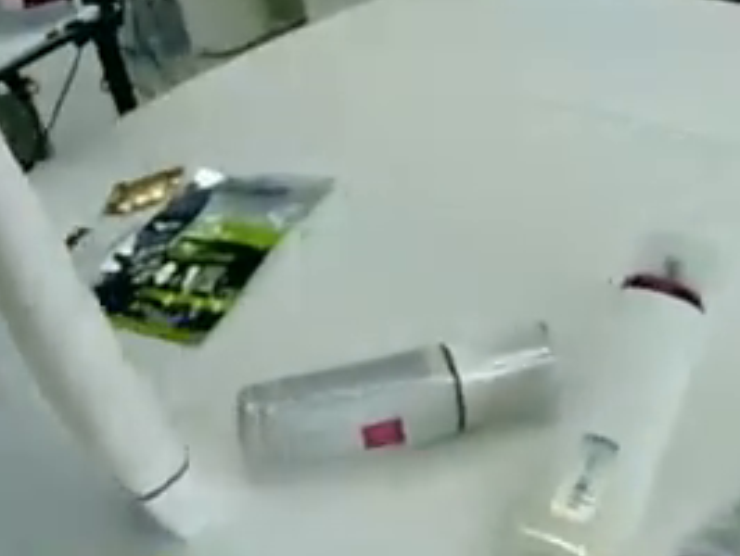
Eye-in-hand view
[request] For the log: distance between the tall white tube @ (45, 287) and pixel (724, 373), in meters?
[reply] 0.255 m.
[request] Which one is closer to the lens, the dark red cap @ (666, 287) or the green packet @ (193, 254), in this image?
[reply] The dark red cap.
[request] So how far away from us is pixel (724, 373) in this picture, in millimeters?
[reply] 220 mm.
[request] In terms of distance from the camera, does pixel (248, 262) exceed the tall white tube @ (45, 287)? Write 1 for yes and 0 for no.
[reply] 1
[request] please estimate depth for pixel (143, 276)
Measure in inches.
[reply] 13.6 in.
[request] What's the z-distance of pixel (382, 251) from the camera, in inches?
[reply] 13.0 in.
